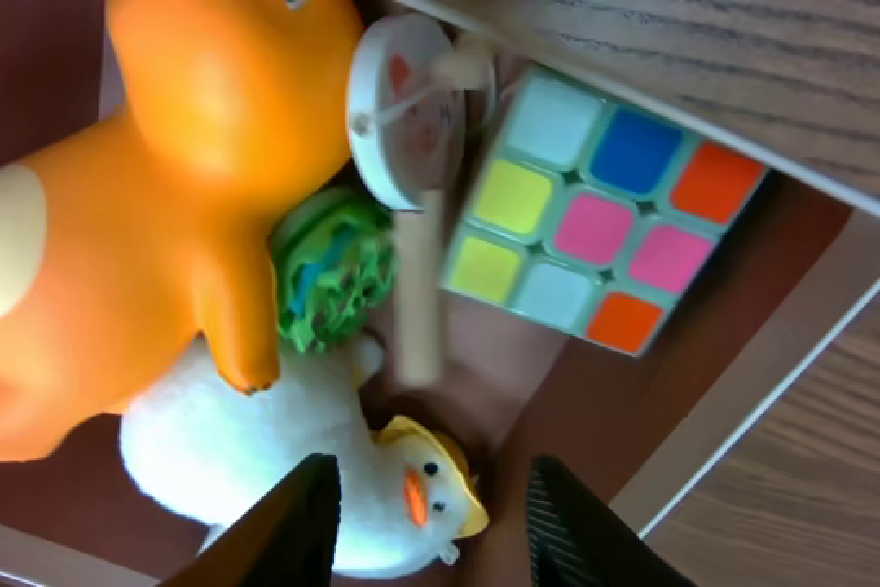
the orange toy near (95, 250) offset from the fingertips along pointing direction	3.9 centimeters
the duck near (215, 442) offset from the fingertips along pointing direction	5.0 centimeters
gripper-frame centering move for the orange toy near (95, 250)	Left 7.4 centimeters; up 3.0 centimeters
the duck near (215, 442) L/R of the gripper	Left
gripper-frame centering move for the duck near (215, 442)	Left 6.1 centimeters; down 3.3 centimeters
